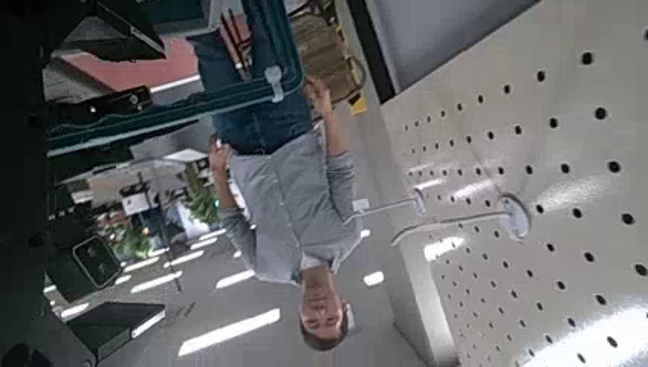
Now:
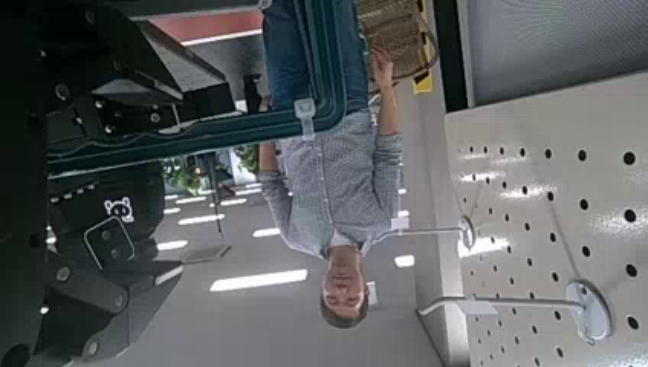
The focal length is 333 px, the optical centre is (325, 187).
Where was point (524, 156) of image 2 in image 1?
[445, 116]
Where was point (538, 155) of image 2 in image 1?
[453, 111]
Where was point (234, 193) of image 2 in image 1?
[189, 247]
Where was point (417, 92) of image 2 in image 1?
[354, 113]
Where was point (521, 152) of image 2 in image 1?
[442, 114]
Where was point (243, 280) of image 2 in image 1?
[214, 335]
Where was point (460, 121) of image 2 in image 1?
[395, 106]
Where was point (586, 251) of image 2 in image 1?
[501, 170]
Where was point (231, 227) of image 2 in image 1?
[191, 282]
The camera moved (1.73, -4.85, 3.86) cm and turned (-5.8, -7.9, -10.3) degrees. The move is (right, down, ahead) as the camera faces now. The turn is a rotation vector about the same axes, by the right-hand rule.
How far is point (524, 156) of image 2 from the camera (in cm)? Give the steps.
Same point in image 1: (445, 116)
Lens distortion: small
Without the rotation = (445, 116) rotated by (5.8, 7.9, 10.3) degrees = (519, 103)
Parallax in y = 103 - 156 = -53 px
Pixels from centre = 103 - 187 = -84 px
Depth = (focal length * move down - pixels from centre * move ahead) / parallax = (333 * (-4.85) - (-84) * 3.86) / (-53) = (-1615.05 - (-324.24)) / (-53) = -1290.81 / (-53) = 24.4 cm
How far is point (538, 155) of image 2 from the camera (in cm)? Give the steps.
Same point in image 1: (453, 111)
Lens distortion: small
Without the rotation = (453, 111) rotated by (5.8, 7.9, 10.3) degrees = (529, 99)
Parallax in y = 99 - 155 = -56 px
Pixels from centre = 99 - 187 = -88 px
Depth = (focal length * move down - pixels from centre * move ahead) / parallax = (333 * (-4.85) - (-88) * 3.86) / (-56) = (-1615.05 - (-339.68)) / (-56) = -1275.37 / (-56) = 22.8 cm
